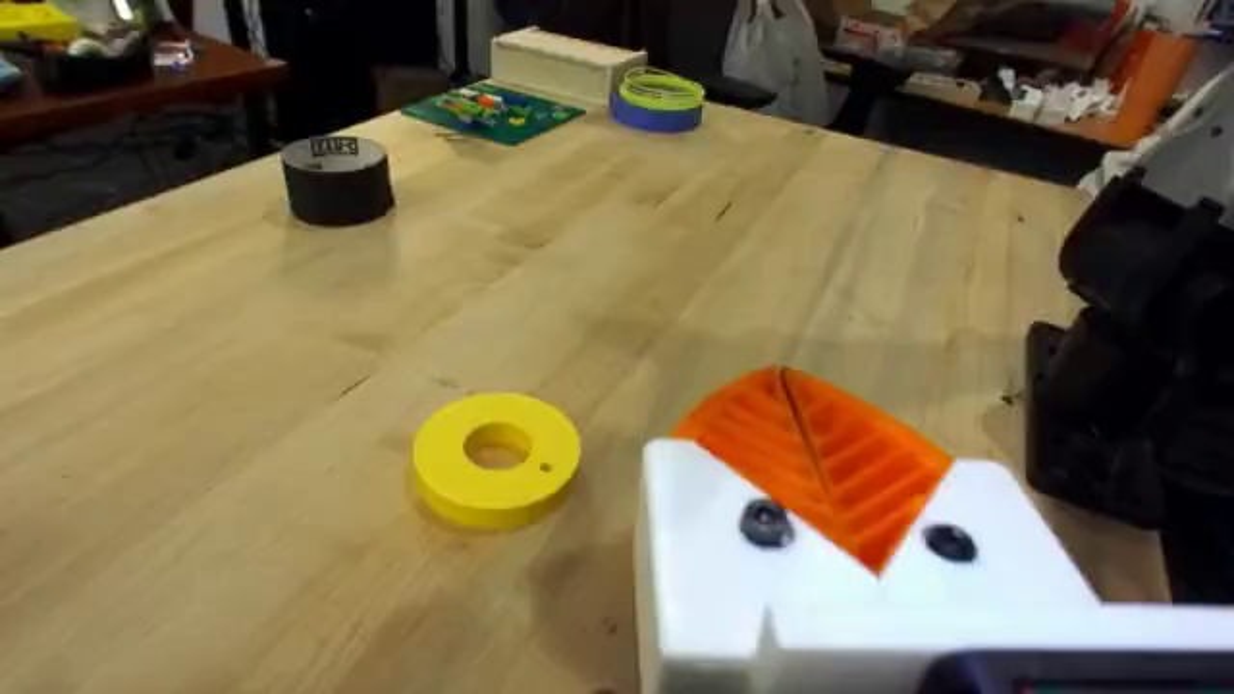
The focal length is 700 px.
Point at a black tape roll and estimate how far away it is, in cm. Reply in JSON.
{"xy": [336, 166], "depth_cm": 57.2}
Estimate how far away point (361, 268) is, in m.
0.534
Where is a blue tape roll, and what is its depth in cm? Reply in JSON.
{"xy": [658, 122], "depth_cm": 84.2}
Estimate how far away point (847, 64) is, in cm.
179.7
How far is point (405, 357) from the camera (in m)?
0.451
